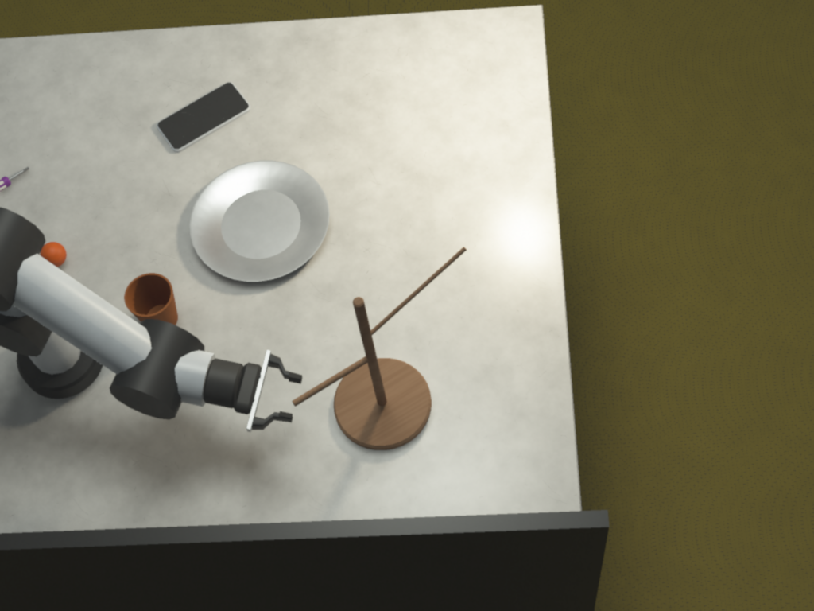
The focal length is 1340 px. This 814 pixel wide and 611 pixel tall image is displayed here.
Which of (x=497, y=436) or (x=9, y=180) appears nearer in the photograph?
(x=497, y=436)

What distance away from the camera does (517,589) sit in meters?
1.72

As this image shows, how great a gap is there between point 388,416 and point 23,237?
56.0 cm

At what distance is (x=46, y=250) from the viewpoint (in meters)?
2.05

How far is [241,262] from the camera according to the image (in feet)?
6.71

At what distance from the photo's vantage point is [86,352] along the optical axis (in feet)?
5.76

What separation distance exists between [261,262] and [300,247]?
0.07 meters

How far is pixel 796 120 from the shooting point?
124.27 inches

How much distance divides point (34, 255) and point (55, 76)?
63.2 centimetres

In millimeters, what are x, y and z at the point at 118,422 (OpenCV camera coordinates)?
(-419, 170, 1947)

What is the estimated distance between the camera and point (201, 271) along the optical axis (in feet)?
6.74

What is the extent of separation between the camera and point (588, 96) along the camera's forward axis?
3234mm

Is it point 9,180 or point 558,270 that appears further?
point 9,180

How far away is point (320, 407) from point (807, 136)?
1.69m

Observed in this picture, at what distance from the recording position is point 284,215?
2.08 meters

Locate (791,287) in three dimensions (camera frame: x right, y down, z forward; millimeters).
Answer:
(849, -40, 2957)
